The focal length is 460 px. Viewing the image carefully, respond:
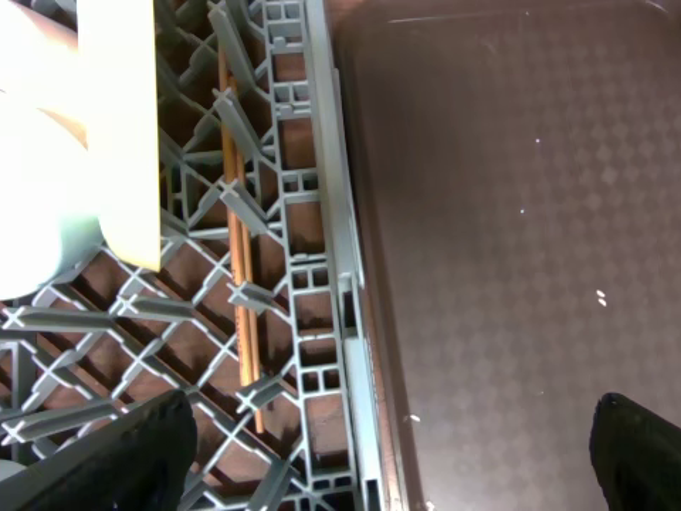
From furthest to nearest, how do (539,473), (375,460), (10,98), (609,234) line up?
(609,234) > (539,473) > (10,98) > (375,460)

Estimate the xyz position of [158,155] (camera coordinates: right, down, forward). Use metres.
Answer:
(-0.067, -0.037, 0.179)

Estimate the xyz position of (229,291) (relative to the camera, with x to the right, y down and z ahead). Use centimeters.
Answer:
(-7.4, 2.4, 32.1)

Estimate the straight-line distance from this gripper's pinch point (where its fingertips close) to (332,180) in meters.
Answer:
0.158

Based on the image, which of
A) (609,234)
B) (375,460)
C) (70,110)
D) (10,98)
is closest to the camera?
(375,460)

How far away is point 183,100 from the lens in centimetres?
33.5

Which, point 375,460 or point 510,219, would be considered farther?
point 510,219

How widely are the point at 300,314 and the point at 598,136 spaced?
26.0 cm

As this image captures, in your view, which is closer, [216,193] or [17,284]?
[17,284]

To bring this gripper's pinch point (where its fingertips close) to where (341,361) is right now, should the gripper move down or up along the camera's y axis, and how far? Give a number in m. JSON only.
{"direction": "down", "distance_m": 0.021}

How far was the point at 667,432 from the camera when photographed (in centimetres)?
6.9

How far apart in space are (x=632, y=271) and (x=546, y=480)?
0.523 feet

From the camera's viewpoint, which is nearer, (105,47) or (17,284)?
(105,47)

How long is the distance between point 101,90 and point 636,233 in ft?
1.118

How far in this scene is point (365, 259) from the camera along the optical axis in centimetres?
31.8

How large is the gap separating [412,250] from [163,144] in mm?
180

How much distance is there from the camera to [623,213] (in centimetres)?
32.3

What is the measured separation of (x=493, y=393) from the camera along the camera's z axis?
305mm

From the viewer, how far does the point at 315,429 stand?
30.2 centimetres

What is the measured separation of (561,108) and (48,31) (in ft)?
1.103

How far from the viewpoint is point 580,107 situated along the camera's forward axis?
33.9cm

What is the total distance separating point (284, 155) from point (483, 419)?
22.9 centimetres

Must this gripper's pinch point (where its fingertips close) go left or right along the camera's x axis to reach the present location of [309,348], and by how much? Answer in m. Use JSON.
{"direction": "left", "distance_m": 0.028}

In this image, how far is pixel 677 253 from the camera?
317 mm

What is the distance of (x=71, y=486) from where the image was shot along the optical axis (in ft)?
0.219

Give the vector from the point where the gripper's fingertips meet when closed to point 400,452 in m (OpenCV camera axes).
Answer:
(0.031, 0.095, 0.205)

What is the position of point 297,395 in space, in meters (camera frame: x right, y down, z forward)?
(-0.027, 0.091, 0.304)
